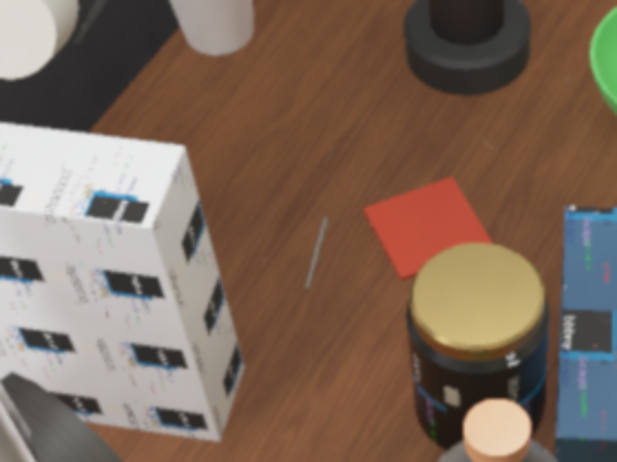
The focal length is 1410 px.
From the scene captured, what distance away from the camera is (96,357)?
2.750 ft

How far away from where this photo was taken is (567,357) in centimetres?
84.8

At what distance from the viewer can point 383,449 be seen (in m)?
0.87

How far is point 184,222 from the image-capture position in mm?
772

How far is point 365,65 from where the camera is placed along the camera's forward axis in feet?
3.55

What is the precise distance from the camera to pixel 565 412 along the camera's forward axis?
82.4 cm
